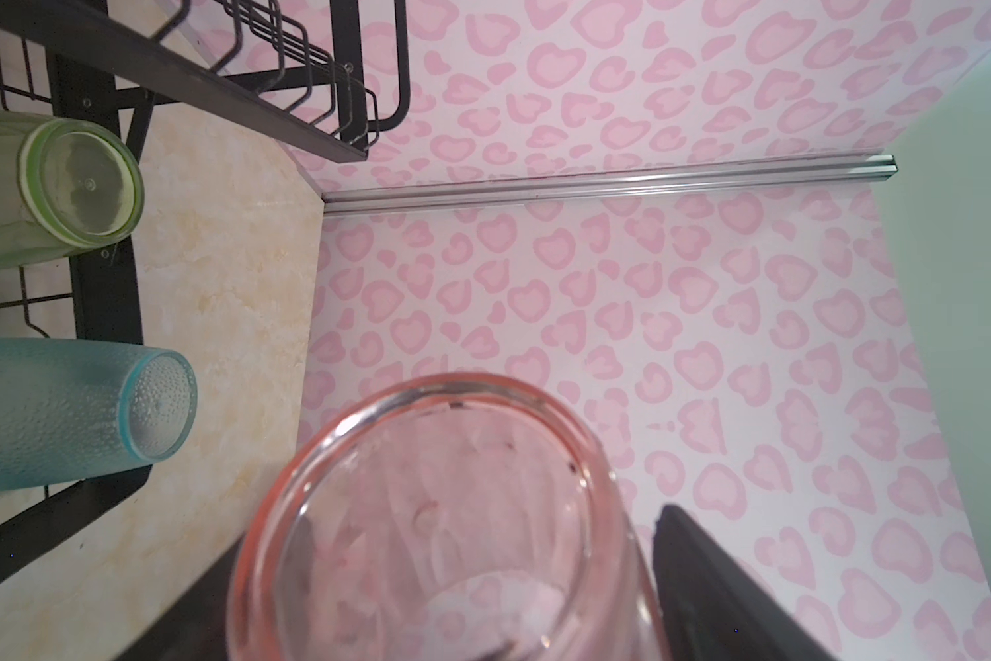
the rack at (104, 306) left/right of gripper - left
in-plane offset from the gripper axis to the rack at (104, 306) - left: 10.2 in, then down: 2.8 in
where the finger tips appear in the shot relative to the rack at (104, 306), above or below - below
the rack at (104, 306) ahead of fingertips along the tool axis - 8.2 in
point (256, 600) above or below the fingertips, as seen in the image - below
